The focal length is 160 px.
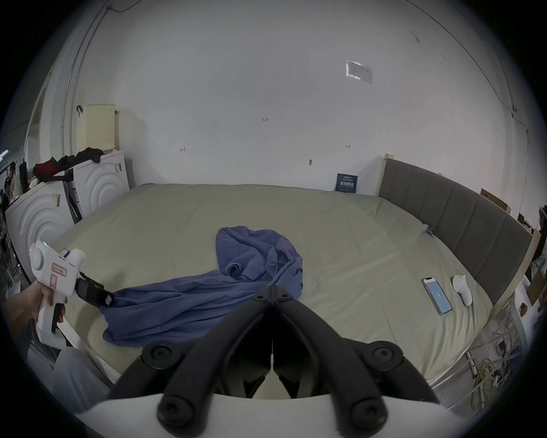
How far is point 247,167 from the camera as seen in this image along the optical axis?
44.18 inches

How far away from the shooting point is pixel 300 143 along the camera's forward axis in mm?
1065

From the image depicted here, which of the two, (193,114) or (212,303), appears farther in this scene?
(193,114)

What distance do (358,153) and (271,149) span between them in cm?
69.2

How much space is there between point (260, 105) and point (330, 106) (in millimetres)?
507

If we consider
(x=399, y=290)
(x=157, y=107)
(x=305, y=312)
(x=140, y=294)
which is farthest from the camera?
(x=157, y=107)

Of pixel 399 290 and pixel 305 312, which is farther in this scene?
pixel 399 290

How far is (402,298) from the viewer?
0.295 m

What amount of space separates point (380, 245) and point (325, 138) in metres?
0.883

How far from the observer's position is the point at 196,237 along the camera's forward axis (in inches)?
19.46

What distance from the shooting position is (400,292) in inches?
12.27

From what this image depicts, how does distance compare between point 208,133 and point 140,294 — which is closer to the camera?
point 140,294

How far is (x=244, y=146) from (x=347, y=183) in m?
0.846

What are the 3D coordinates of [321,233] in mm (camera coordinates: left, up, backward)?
(-170, -50, -560)

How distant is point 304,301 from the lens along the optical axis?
0.319 meters

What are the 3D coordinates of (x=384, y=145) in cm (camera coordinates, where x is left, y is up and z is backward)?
(-93.9, 62.8, -106.5)

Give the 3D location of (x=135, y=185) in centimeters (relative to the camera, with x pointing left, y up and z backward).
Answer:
(124.9, 30.9, -109.4)

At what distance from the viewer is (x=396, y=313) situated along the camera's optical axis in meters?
0.264

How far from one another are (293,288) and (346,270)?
18.1 cm

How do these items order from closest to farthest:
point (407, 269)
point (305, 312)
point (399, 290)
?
point (305, 312), point (399, 290), point (407, 269)

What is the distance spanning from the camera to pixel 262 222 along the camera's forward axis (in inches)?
24.05

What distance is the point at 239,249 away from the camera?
441 millimetres

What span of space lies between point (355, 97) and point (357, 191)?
2.521ft
